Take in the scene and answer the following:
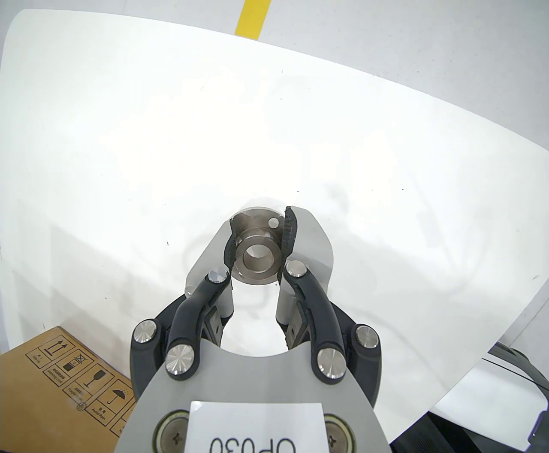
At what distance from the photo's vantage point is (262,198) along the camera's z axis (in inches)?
6.01

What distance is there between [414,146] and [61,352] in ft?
1.448

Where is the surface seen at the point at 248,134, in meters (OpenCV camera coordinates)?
(-0.010, -0.062, 0.147)

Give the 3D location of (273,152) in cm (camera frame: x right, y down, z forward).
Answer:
(0.8, -4.8, 14.4)

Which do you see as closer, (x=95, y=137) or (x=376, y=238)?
(x=376, y=238)

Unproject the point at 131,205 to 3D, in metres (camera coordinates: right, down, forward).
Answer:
(-0.121, -0.015, 0.193)

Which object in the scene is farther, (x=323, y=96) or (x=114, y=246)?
(x=114, y=246)

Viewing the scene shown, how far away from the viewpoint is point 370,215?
5.22 inches

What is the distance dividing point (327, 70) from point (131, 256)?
23.0cm

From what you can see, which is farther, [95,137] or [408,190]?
[95,137]

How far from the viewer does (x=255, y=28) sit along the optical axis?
2.302ft

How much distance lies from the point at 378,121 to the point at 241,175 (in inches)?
3.85

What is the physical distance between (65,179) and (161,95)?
0.153m

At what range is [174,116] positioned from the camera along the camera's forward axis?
16.3 centimetres

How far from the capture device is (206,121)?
0.509ft

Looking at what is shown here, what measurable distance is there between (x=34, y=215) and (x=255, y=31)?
85.7 centimetres

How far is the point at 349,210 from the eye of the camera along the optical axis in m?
0.136

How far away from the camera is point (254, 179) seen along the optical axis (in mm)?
152

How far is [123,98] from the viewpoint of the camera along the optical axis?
175mm

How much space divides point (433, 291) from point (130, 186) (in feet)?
0.840

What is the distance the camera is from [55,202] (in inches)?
9.03
